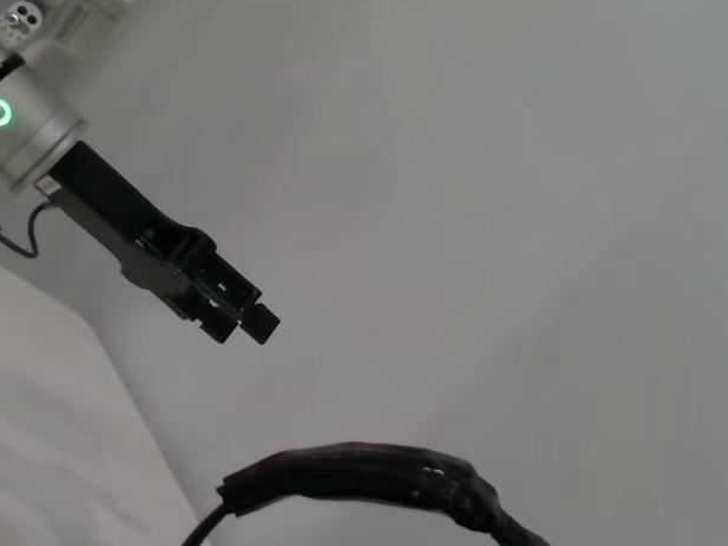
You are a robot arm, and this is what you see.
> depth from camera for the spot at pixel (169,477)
That's 0.640 m.
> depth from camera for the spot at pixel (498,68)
That's 0.645 m.
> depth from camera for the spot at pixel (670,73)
That's 0.556 m.
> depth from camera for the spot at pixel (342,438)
That's 0.578 m.
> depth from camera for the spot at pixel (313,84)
That's 0.755 m.
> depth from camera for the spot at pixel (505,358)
That's 0.535 m.
